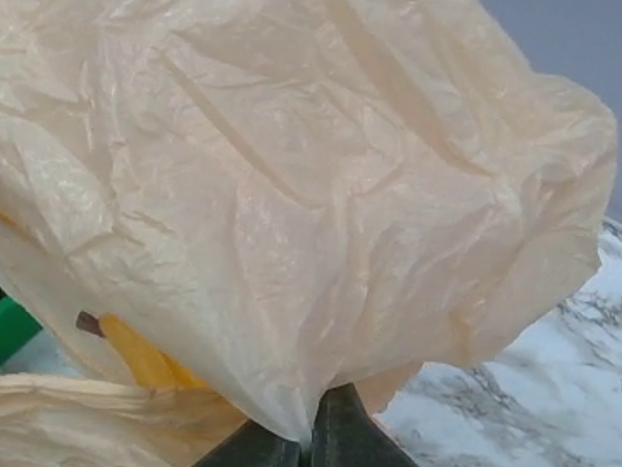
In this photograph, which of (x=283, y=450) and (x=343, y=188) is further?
(x=343, y=188)

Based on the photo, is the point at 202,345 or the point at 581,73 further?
the point at 581,73

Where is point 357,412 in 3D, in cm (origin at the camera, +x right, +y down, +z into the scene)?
(0.8, 2.9, 10.9)

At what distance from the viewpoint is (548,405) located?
0.505m

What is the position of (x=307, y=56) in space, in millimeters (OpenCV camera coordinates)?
(-1, -38, 151)

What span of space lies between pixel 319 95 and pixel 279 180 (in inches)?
1.02

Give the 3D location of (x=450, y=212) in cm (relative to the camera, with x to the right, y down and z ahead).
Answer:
(2.9, -0.4, 13.8)

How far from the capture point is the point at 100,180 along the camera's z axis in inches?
4.97

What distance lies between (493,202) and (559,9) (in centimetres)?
48.0

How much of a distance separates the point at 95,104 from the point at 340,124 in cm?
4.9

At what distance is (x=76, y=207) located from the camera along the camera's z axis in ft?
0.405

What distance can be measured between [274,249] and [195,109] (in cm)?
3.5

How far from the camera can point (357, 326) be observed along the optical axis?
0.126m

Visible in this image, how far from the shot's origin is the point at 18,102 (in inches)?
5.35

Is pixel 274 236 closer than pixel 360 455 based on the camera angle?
No

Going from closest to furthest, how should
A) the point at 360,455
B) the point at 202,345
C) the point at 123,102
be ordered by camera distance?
the point at 360,455
the point at 202,345
the point at 123,102

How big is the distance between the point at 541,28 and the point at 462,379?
305 millimetres

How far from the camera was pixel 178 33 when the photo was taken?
0.143m

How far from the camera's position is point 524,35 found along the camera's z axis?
59.3 centimetres

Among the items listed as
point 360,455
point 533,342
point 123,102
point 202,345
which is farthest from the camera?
point 533,342

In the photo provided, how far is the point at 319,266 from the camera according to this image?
0.403 feet

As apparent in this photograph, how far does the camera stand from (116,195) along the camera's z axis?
0.408 ft

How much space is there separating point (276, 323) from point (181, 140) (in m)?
0.042
